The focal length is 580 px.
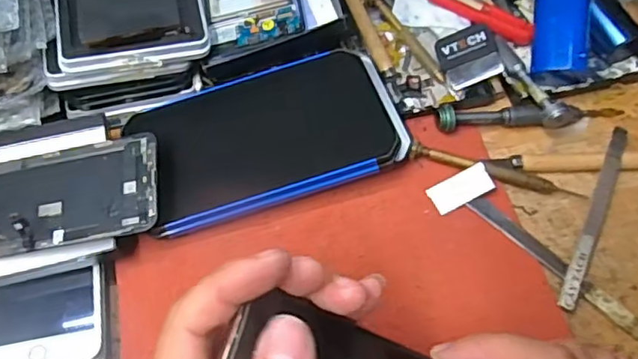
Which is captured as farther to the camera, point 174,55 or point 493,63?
point 493,63

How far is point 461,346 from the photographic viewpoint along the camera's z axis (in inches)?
10.67

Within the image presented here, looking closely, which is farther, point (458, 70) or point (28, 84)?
point (458, 70)

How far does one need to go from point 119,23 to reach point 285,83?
120 millimetres

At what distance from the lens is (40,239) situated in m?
0.35

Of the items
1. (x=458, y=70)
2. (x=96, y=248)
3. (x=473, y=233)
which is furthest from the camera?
(x=458, y=70)

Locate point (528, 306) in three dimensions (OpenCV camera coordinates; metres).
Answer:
(0.118, 0.071, 0.362)

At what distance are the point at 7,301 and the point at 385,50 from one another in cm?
30.6

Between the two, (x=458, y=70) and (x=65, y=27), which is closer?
(x=65, y=27)

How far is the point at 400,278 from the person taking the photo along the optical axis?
1.216 feet

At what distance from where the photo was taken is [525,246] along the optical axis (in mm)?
381

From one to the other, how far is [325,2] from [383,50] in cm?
5.7

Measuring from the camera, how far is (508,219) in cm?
38.8

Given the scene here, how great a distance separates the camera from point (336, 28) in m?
0.39

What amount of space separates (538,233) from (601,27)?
0.518 feet

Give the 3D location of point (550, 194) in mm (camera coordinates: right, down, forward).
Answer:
(146, 8, 397)

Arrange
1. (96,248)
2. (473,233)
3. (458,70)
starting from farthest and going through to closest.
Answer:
1. (458,70)
2. (473,233)
3. (96,248)

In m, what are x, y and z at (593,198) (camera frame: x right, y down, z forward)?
(0.168, 0.010, 0.390)

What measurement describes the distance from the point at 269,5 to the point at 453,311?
0.23m

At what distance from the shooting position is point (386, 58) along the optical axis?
16.86 inches

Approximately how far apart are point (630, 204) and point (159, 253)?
297 millimetres

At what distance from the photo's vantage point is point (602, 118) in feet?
1.38

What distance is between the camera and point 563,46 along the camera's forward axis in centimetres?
39.8
